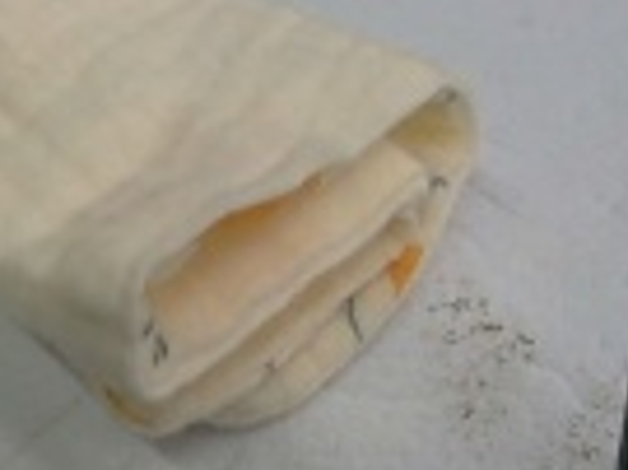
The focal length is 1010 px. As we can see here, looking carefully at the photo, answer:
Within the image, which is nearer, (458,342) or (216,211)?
(216,211)

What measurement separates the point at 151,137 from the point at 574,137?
96 millimetres

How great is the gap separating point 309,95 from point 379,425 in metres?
0.05

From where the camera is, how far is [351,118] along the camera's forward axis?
0.13m

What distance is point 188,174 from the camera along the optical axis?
111mm

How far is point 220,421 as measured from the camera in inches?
5.80

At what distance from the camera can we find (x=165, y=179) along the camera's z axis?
4.32 inches

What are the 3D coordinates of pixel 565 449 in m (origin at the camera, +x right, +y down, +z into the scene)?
(0.035, 0.031, 0.149)

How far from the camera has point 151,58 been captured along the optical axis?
130mm

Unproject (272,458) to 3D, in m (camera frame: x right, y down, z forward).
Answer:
(-0.006, 0.033, 0.146)

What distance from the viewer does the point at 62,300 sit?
9.6 cm

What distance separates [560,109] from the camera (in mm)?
194

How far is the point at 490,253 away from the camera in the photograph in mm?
172

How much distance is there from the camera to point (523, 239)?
174mm

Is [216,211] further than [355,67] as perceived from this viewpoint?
No

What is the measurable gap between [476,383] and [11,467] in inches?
2.79

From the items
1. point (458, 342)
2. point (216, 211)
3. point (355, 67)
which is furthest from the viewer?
point (458, 342)

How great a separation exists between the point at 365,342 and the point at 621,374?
38 mm

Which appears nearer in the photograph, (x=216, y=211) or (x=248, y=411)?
(x=216, y=211)

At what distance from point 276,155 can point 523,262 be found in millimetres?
68

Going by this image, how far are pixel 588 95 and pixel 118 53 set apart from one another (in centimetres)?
10.0

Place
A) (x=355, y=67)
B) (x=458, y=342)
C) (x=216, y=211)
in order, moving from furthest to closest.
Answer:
(x=458, y=342)
(x=355, y=67)
(x=216, y=211)

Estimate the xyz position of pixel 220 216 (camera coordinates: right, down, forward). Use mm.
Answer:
(-10, -2, 105)
